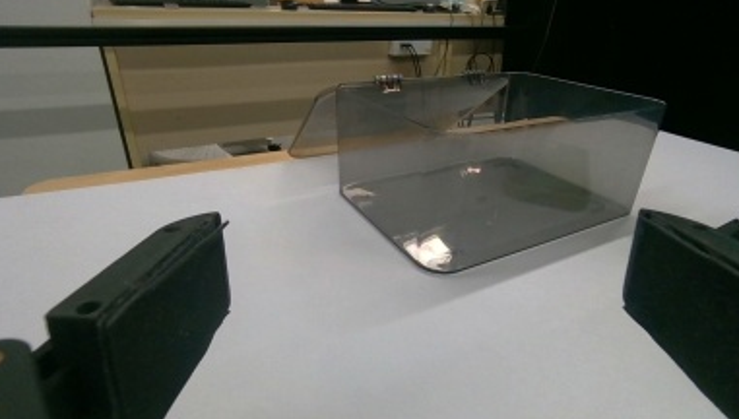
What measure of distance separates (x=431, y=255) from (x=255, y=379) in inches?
5.18

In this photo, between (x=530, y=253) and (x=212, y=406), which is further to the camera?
(x=530, y=253)

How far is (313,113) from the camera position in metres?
0.406

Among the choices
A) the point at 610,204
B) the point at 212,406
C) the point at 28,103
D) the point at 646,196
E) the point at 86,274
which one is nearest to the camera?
the point at 212,406

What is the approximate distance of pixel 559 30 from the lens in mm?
1390

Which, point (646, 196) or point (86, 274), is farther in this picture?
point (646, 196)

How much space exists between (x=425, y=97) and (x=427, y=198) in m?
0.183

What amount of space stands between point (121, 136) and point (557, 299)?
4.556 feet

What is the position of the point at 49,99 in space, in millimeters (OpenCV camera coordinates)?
(-884, -303, 1167)

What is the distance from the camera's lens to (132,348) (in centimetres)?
6.1

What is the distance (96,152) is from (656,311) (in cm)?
149.8

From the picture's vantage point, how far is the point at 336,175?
43.2 cm

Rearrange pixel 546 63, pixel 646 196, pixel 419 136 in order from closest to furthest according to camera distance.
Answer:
pixel 419 136 < pixel 646 196 < pixel 546 63

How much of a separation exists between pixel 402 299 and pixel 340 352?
0.182ft

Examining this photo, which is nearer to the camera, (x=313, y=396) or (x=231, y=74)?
(x=313, y=396)

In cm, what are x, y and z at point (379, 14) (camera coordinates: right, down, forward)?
(3.5, -69.2, 147.1)

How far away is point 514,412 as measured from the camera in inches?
7.31

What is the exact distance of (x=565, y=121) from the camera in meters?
0.269

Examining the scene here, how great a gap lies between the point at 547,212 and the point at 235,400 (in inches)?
9.20

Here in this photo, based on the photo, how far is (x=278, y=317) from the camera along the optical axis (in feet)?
0.787

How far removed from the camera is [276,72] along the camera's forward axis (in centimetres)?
142.6

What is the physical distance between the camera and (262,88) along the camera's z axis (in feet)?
4.704

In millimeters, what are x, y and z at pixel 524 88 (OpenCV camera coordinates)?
(166, -130, 442)
